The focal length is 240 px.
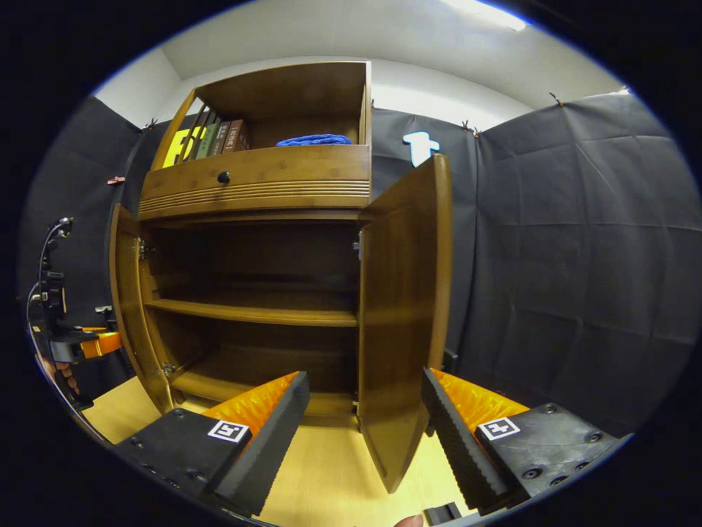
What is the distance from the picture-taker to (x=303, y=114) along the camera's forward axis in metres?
0.737

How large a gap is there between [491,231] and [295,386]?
45.01 inches

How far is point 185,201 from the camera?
389mm

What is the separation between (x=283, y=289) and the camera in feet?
2.511

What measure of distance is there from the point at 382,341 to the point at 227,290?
1.994 feet

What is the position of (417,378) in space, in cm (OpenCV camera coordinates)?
(5.4, 10.6, 16.5)

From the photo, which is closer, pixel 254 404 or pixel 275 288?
pixel 254 404

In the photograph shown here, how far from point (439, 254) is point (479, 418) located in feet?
0.372

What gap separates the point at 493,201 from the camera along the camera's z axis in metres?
0.958

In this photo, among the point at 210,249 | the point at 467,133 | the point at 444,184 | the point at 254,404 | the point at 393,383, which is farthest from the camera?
the point at 467,133

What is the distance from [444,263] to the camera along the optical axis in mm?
146

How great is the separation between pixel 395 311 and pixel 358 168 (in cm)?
31.6

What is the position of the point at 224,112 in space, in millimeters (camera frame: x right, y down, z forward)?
(-484, -642, 607)

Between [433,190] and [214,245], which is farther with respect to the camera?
[214,245]

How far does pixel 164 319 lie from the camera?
48.5cm

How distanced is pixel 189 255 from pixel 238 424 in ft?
2.456

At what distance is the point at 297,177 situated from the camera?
0.403m

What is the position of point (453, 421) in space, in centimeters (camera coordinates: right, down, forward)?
(4.2, 7.6, 7.1)

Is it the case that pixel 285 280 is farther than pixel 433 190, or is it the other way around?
pixel 285 280

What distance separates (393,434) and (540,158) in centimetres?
114.0

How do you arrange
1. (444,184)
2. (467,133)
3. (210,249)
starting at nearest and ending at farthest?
(444,184) → (210,249) → (467,133)

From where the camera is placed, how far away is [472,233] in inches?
42.10

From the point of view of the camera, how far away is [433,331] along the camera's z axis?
149 mm
